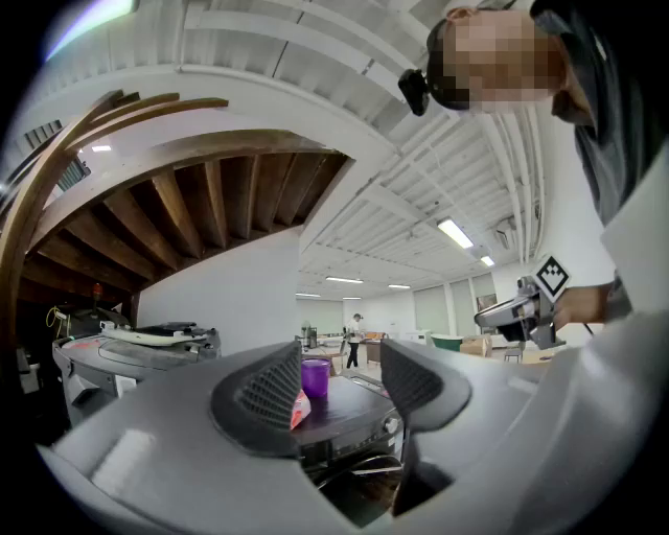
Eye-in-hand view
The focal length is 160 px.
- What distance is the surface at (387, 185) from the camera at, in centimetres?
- About 157.6 cm.
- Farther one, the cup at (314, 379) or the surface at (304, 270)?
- I'd go with the surface at (304, 270).
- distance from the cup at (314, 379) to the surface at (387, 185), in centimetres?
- Roughly 182.5 cm in a straight line.
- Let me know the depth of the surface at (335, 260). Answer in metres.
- The depth is 3.570 m.
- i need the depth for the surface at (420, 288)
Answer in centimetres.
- 584.2 cm.
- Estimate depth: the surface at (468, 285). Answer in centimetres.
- It's about 441.7 cm away.
